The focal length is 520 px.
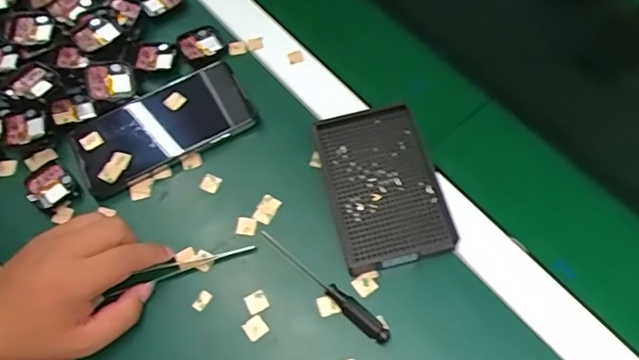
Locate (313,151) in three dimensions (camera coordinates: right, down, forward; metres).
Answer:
(-0.006, -0.025, 0.466)

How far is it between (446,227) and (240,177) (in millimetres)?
190

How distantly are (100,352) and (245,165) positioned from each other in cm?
19.5

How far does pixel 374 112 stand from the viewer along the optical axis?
46.3 centimetres

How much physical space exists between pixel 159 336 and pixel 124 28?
1.004 feet

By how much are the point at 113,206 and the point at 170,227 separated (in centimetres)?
5.1

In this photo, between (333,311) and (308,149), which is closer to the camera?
(333,311)

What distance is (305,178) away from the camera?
0.470 meters

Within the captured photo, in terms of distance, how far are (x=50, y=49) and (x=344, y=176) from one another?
12.29 inches

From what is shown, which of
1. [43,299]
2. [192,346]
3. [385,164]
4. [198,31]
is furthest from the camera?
[198,31]

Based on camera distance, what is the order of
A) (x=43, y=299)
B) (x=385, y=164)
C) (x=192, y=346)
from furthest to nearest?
(x=385, y=164) → (x=192, y=346) → (x=43, y=299)

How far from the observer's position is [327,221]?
1.449 ft

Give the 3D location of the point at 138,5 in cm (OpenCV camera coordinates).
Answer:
(-18.7, -18.0, 53.7)

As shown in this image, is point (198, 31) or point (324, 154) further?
point (198, 31)

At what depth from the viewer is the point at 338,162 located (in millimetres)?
452

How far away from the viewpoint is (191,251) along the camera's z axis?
436mm

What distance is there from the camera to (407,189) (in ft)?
1.421

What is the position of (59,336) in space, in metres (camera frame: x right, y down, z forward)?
(-0.186, 0.111, 0.371)

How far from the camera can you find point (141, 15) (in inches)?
21.26

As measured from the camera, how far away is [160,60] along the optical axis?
1.697 ft

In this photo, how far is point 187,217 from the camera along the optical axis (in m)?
0.467

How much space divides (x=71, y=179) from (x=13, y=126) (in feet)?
0.241

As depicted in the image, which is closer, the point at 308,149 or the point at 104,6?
the point at 308,149
